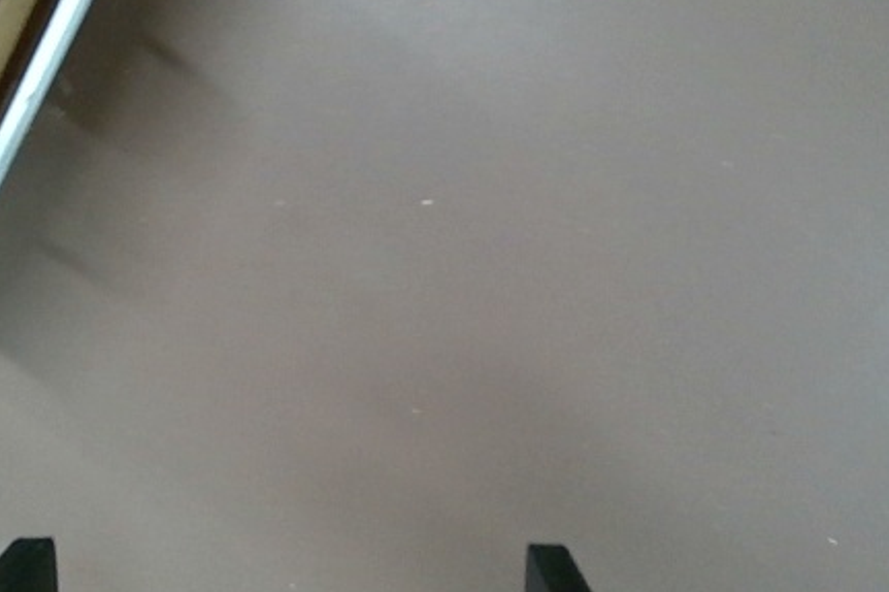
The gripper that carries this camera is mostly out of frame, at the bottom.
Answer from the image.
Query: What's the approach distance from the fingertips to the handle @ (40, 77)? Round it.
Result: 28 centimeters
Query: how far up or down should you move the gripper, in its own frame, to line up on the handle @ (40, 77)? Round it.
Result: 13 centimeters up
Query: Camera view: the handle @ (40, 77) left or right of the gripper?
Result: left
